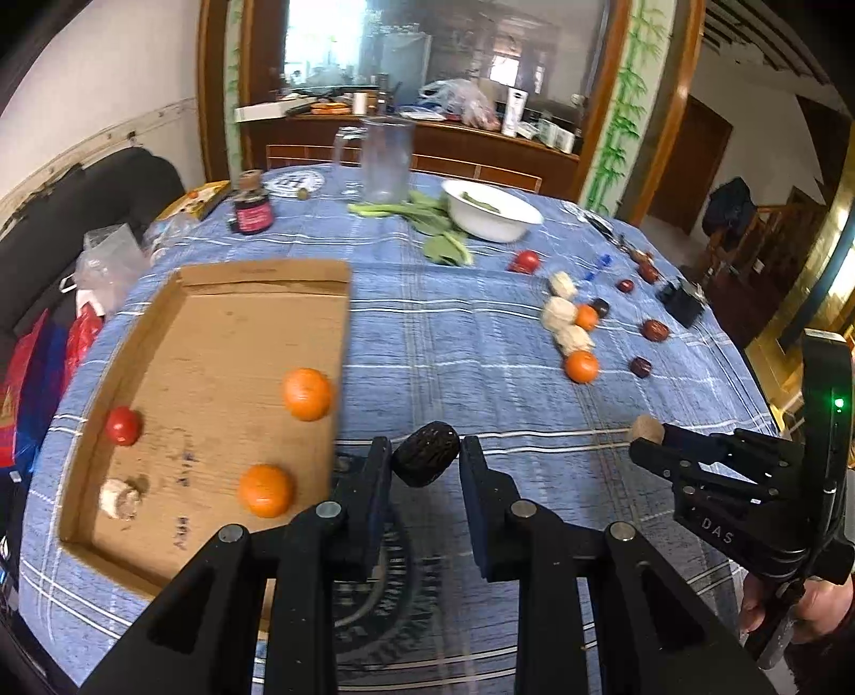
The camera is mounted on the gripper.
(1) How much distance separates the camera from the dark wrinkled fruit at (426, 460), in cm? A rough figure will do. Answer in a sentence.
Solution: In camera coordinates, the dark wrinkled fruit at (426, 460) has a depth of 11 cm.
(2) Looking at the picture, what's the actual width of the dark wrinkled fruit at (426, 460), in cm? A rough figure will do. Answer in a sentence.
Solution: In reality, the dark wrinkled fruit at (426, 460) is 2 cm wide.
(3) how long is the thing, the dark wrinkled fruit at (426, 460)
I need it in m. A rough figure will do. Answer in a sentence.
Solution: At full length, the dark wrinkled fruit at (426, 460) measures close to 0.03 m.
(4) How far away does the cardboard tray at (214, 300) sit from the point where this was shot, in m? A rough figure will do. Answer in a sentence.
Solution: The camera is separated from the cardboard tray at (214, 300) by 0.30 m.
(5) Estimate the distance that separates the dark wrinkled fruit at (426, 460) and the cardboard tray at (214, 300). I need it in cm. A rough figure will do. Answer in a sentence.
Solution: The actual distance between the dark wrinkled fruit at (426, 460) and the cardboard tray at (214, 300) is close to 31 cm.
